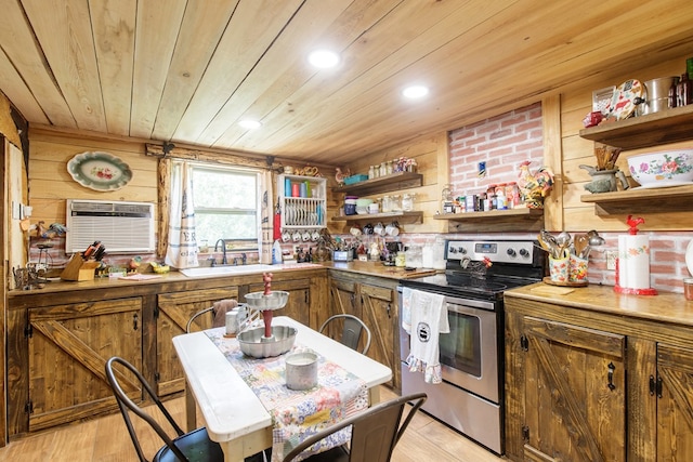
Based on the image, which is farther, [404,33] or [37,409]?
[37,409]

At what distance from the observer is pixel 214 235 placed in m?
3.55

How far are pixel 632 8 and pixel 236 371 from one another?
2195 millimetres

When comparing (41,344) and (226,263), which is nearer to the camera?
(41,344)

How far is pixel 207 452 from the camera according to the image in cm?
129

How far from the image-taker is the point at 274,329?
163 centimetres

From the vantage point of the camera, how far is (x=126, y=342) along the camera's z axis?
251 cm

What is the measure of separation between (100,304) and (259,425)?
2.13 m

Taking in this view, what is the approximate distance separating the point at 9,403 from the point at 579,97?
4.22 metres

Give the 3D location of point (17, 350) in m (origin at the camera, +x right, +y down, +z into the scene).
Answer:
(-2.19, 0.79, 2.17)

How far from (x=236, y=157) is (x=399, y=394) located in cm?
285

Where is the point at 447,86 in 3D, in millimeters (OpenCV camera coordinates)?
(643, -922, 2072)

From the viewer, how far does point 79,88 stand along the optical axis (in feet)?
6.55

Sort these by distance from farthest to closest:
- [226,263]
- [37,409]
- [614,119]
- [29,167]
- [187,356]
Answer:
[226,263] → [29,167] → [37,409] → [614,119] → [187,356]

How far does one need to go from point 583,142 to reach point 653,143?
0.34 m

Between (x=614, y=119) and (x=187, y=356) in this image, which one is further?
(x=614, y=119)

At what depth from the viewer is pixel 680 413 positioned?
1.30m

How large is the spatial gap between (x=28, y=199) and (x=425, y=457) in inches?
138

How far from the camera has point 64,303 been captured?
7.54ft

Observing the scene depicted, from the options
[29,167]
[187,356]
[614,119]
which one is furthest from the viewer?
[29,167]

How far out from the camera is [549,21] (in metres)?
1.43

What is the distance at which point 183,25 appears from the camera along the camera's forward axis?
141 centimetres

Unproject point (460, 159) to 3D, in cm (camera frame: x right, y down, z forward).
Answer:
(100, -63, 287)
